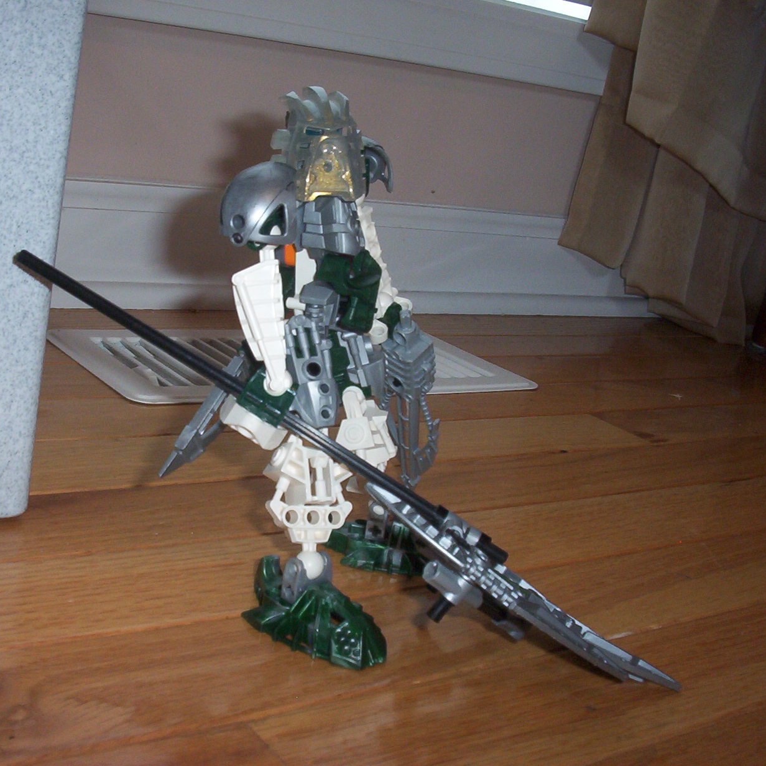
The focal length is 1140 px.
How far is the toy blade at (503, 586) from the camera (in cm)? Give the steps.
Endpoints: (368, 483), (627, 680)
True size: about 11.1 cm
Size in pixels = sqrt((627 - 368)^2 + (680 - 483)^2) = 325 px
Depth = focal length * true size / size in pixels = 1140 * 11.1 / 325 = 38.9 cm
